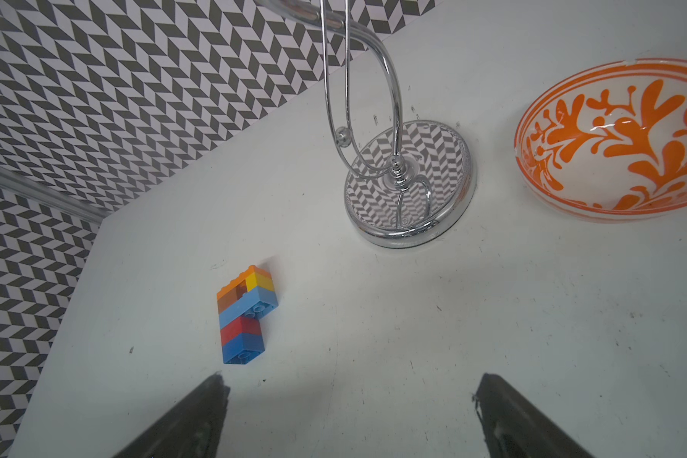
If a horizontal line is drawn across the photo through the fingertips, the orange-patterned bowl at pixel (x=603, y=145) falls above it.
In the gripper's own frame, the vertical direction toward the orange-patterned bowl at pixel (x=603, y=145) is up.
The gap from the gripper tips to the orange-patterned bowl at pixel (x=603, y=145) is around 254 millimetres.
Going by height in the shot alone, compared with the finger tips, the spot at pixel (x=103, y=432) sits lower.
